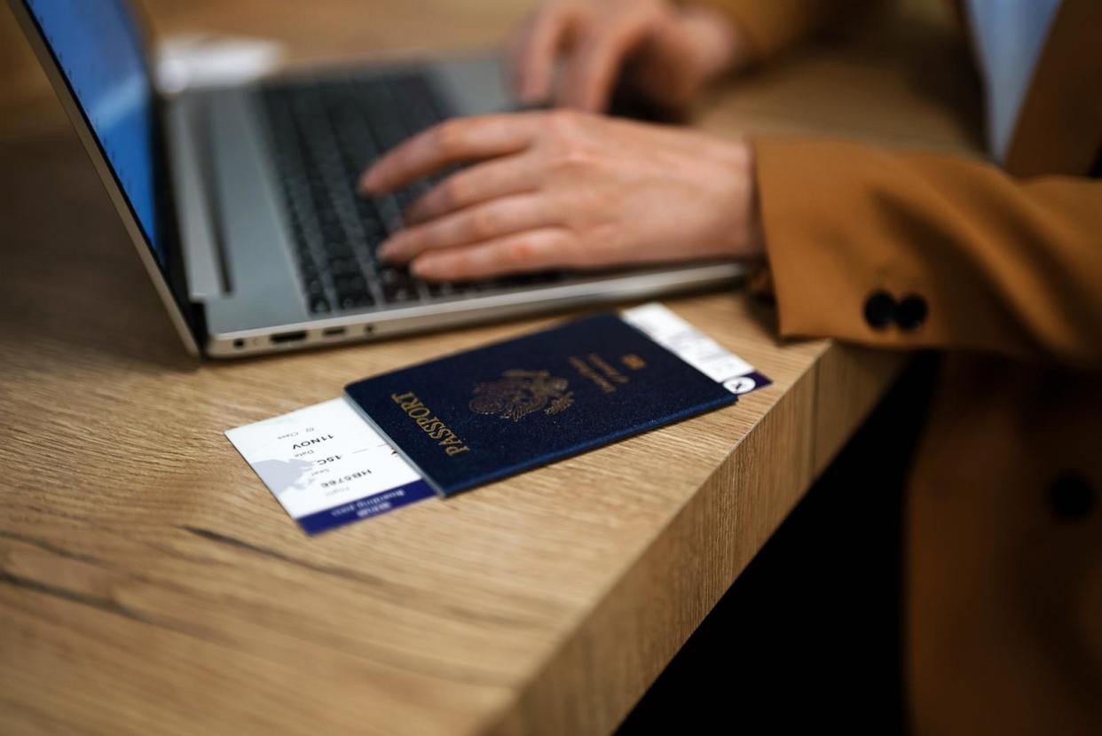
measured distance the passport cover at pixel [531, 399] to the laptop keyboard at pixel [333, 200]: 18 cm
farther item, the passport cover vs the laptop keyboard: the laptop keyboard
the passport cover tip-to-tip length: 13 cm
